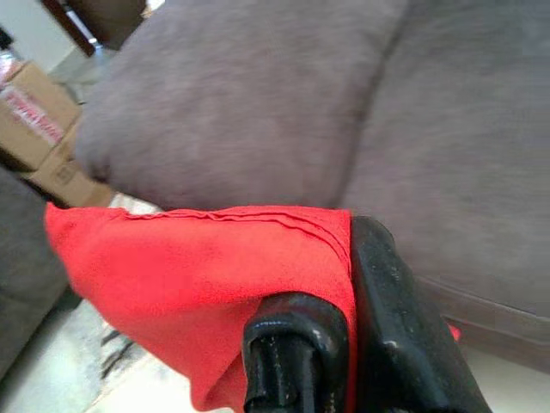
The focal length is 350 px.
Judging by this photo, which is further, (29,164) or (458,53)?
(29,164)

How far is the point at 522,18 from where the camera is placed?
34.2 centimetres

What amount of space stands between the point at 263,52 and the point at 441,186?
191 millimetres

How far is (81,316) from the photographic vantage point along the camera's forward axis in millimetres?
900

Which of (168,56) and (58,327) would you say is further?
(58,327)

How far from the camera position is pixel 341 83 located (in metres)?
0.327

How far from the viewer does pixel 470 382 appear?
5.6 centimetres

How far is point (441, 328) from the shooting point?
58 mm

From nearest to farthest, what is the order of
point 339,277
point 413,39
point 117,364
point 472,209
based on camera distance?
point 339,277, point 472,209, point 413,39, point 117,364

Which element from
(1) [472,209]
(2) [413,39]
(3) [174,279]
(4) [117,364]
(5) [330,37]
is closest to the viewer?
(3) [174,279]

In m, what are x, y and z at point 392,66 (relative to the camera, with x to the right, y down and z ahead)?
(0.131, -0.151, 0.382)

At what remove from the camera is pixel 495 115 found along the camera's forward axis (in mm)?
299

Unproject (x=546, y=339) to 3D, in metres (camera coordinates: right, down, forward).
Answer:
(0.217, 0.108, 0.274)

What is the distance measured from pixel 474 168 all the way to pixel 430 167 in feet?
0.111

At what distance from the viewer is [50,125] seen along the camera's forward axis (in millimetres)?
924

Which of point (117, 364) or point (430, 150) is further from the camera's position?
point (117, 364)

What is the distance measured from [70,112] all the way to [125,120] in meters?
0.847

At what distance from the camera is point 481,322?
0.294 metres

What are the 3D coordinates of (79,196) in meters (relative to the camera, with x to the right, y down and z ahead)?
(-0.572, -0.019, 1.016)

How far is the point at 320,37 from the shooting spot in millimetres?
323

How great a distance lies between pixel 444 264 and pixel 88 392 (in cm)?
84.2

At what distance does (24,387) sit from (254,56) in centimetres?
98.8

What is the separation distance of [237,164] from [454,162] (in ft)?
0.611
